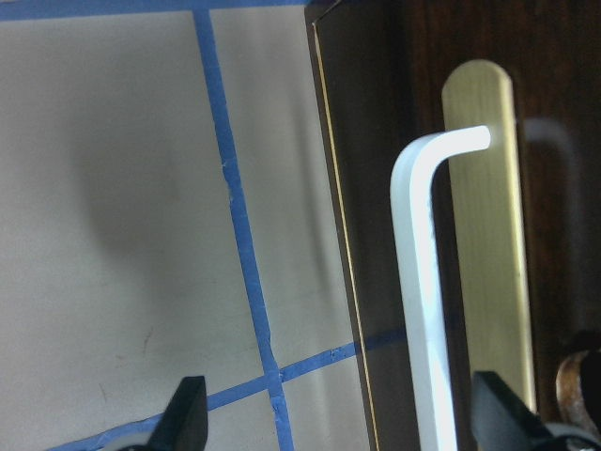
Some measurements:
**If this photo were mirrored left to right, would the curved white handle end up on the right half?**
no

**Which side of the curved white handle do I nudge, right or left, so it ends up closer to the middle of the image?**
right

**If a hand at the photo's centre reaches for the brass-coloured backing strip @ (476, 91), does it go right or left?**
right

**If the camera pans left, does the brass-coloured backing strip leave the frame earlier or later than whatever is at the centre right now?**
earlier

